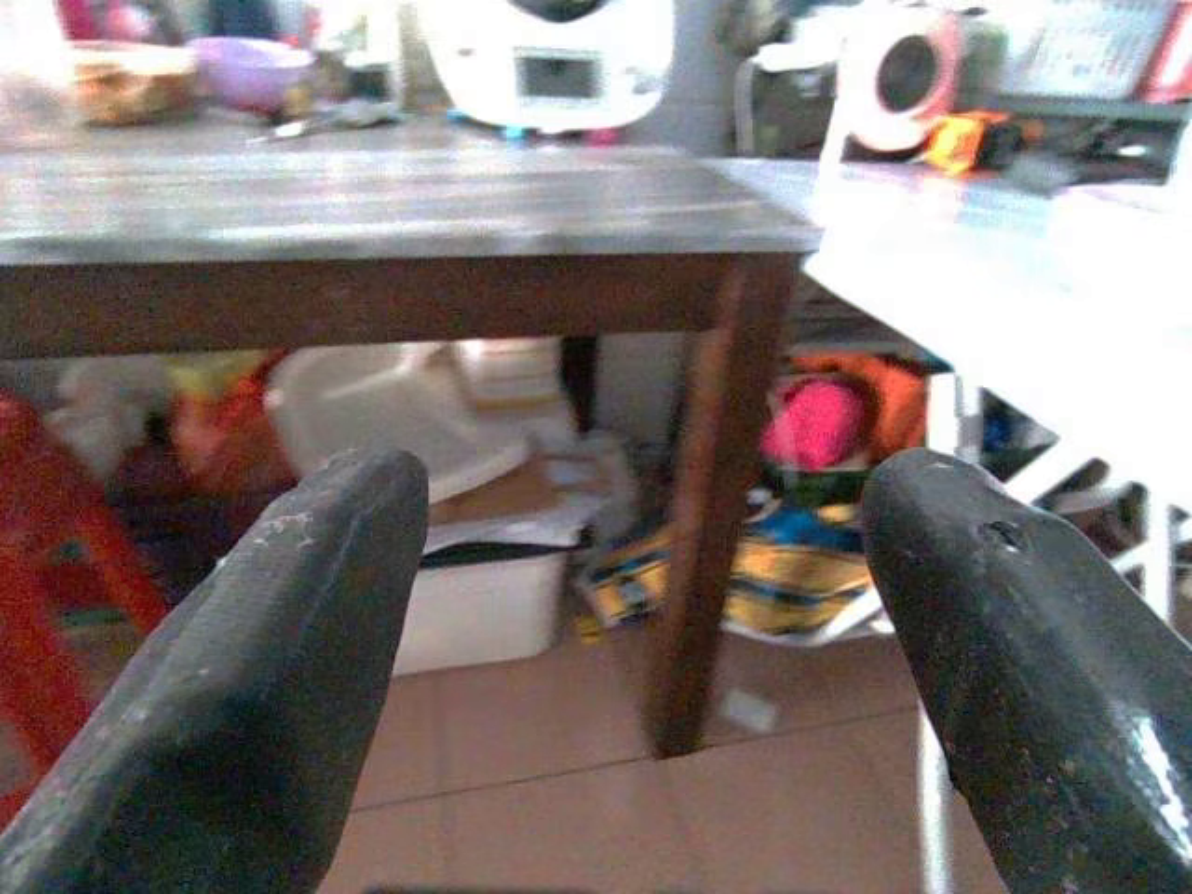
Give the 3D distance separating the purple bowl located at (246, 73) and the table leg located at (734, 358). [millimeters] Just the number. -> 673
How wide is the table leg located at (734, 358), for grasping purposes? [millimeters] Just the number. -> 78
